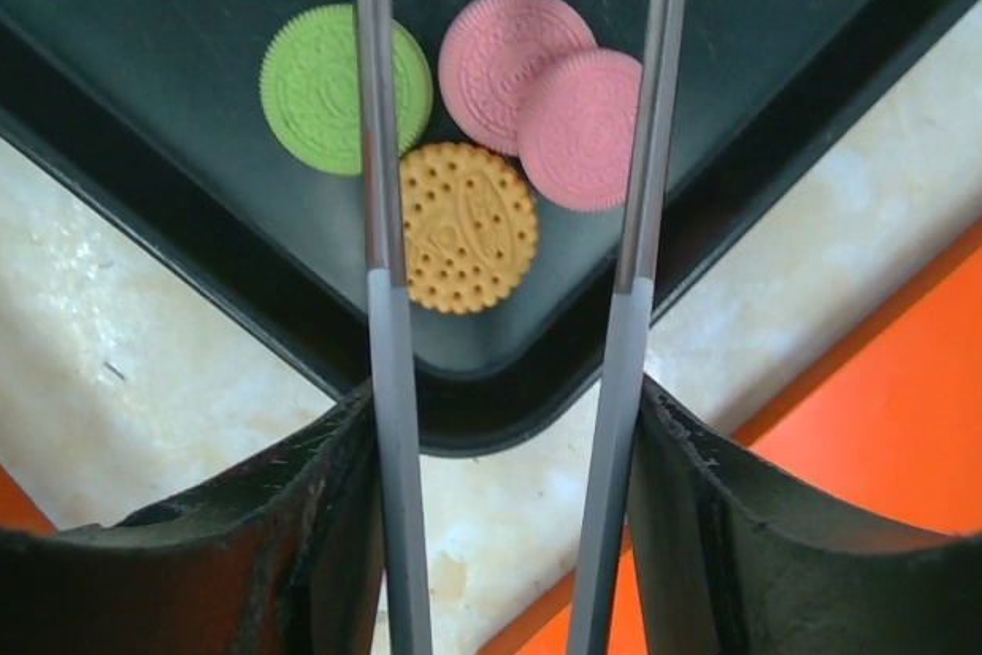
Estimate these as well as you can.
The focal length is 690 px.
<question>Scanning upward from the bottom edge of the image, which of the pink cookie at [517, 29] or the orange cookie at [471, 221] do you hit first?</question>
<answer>the orange cookie</answer>
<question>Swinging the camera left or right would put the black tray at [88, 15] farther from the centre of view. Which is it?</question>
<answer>right</answer>
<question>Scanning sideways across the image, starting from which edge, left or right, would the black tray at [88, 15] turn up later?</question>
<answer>right</answer>
